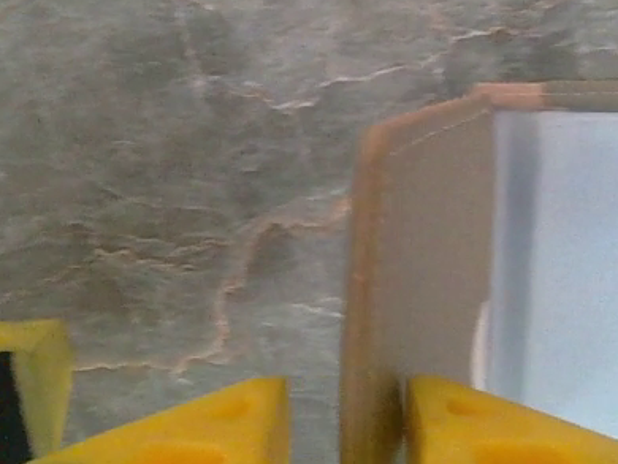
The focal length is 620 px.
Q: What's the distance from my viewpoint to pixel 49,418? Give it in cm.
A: Somewhere near 15.6 cm.
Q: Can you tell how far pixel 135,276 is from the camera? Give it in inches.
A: About 7.5 in.
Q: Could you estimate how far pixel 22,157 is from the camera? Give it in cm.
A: The depth is 18.9 cm.
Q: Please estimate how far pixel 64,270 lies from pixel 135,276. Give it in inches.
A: Approximately 1.0 in.
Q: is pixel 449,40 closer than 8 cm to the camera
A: no
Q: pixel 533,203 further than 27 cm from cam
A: no
